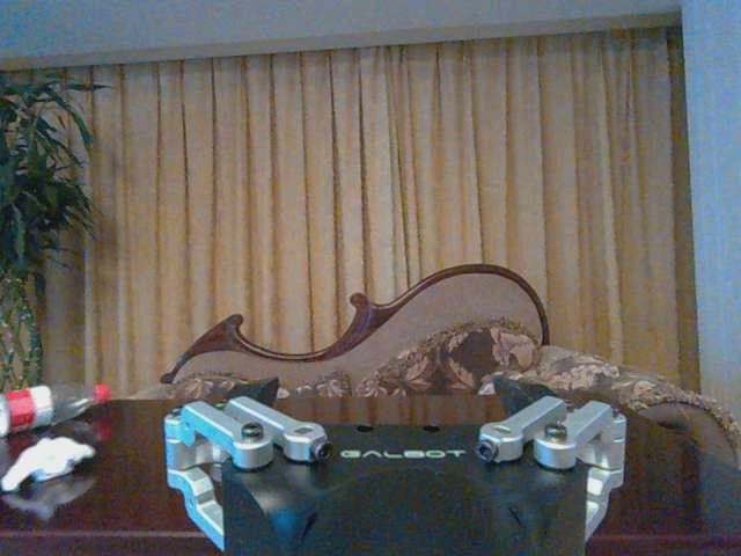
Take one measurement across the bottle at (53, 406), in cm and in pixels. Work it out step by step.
Real span: about 5.8 cm
Endpoints: (48, 386), (57, 422)
Span in pixels = sqrt((57 - 48)^2 + (422 - 386)^2) = 37 px
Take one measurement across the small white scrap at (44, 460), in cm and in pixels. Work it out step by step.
Real span: about 4.2 cm
Endpoints: (39, 442), (50, 478)
Span in pixels = sqrt((50 - 39)^2 + (478 - 442)^2) = 38 px
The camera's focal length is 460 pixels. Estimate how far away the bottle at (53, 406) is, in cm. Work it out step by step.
Distance = focal length * real span / span in pixels = 460 * 5.8 / 37 = 72.1 cm
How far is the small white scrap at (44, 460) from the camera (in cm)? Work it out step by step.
Distance = focal length * real span / span in pixels = 460 * 4.2 / 38 = 50.8 cm
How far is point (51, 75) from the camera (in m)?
2.645
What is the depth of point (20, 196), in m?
1.932
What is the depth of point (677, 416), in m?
1.063
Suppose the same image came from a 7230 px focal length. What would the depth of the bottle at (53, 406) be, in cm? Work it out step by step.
Distance = focal length * real span / span in pixels = 7230 * 5.8 / 37 = 1133.4 cm
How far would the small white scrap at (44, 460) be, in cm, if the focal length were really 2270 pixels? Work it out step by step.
Distance = focal length * real span / span in pixels = 2270 * 4.2 / 38 = 250.9 cm
